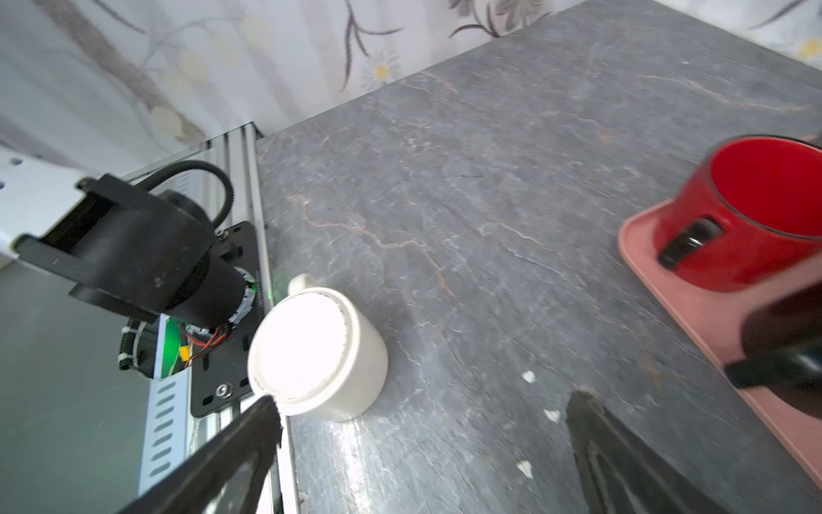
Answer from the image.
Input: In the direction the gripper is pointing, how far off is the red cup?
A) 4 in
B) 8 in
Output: A) 4 in
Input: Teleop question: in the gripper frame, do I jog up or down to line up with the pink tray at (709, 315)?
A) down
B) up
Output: A) down
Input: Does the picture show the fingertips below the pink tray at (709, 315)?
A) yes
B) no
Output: A) yes
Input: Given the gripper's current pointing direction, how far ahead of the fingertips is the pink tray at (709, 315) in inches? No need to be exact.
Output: 5 in.
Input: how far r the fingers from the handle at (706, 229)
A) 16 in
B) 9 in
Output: B) 9 in
